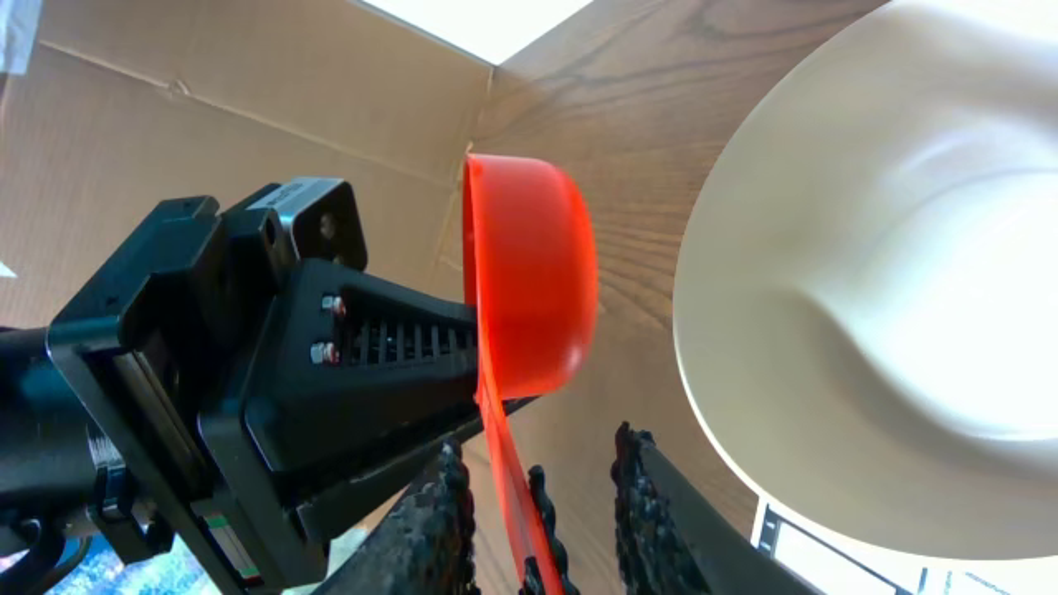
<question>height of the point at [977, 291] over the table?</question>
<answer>About 0.036 metres</answer>
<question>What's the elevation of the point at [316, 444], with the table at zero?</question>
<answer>About 0.235 metres</answer>
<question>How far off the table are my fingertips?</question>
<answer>About 0.205 metres</answer>
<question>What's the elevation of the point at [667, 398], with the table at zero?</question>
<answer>About 0.000 metres</answer>
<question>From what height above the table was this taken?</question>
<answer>About 0.255 metres</answer>
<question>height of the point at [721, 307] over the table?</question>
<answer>About 0.086 metres</answer>
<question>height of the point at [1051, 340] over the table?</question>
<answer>About 0.036 metres</answer>
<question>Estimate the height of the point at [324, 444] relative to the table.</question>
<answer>About 0.234 metres</answer>
